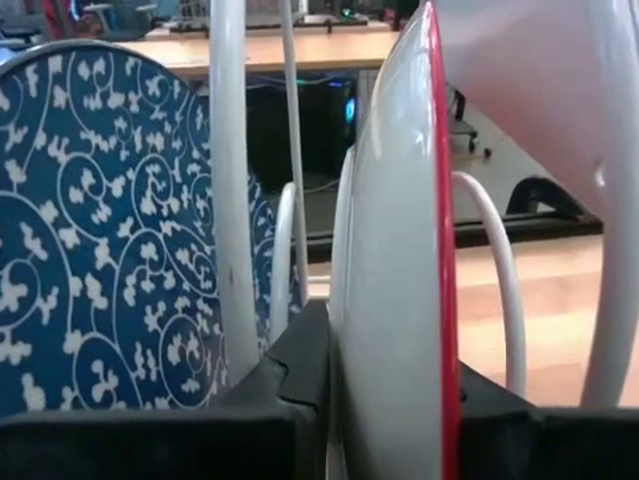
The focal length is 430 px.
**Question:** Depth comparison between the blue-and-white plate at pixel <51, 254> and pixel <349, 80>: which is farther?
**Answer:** pixel <349, 80>

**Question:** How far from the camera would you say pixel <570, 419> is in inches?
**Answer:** 1.4 inches

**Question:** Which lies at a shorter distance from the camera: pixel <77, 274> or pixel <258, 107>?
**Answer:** pixel <77, 274>

